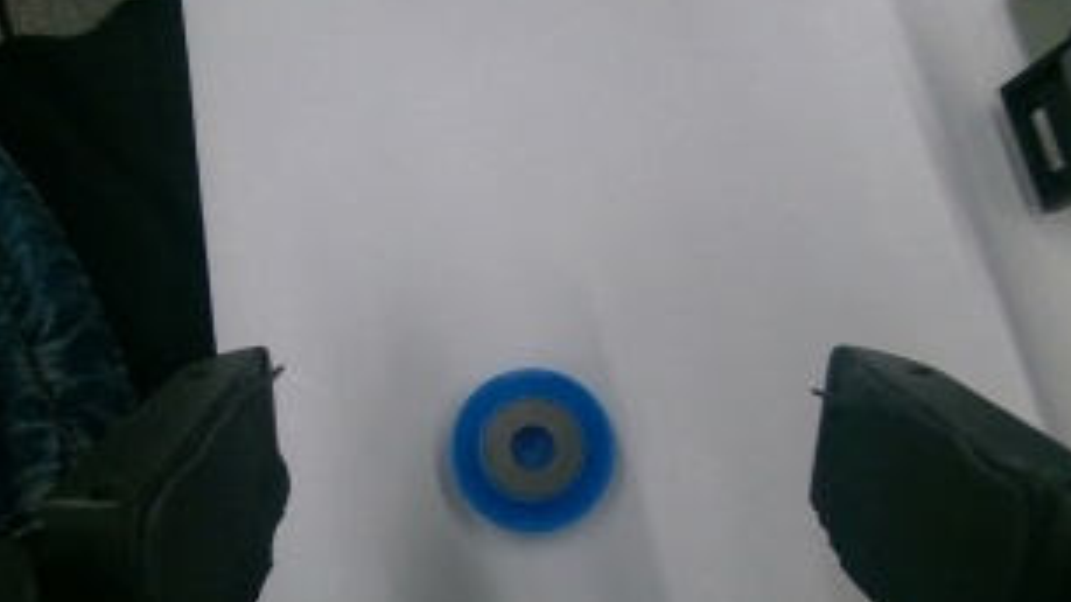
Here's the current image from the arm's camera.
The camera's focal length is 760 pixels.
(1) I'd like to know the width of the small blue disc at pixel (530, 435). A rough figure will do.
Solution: 3 centimeters
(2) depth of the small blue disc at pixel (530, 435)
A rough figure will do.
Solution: 14 centimeters
